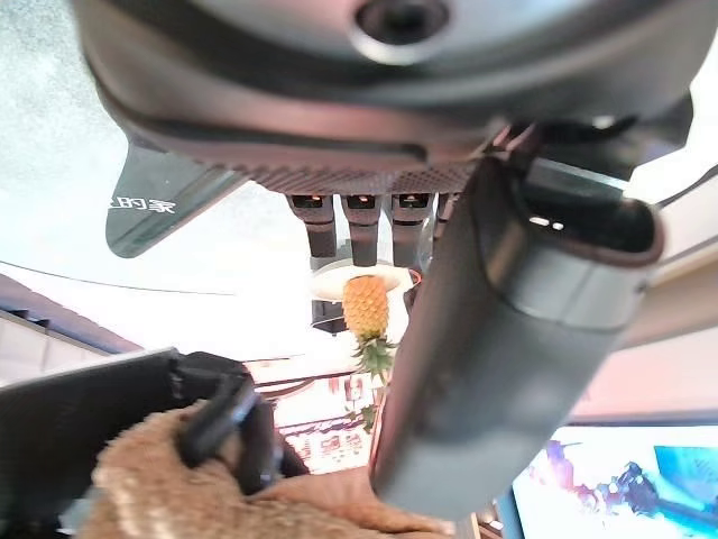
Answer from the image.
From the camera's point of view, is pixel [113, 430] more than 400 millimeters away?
no

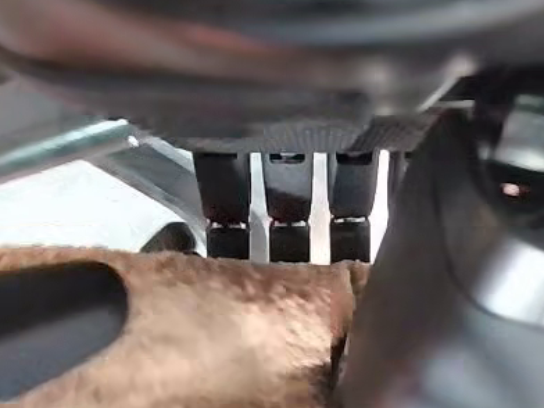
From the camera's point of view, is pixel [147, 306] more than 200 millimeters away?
no

